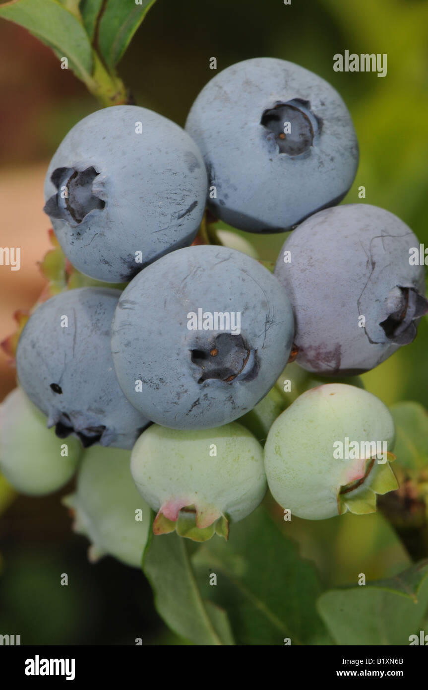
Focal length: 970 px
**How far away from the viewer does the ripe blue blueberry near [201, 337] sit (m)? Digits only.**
0.078

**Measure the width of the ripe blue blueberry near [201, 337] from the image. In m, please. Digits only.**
0.016

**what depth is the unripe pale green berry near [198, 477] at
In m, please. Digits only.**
0.086

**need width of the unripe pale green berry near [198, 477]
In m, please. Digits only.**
0.012

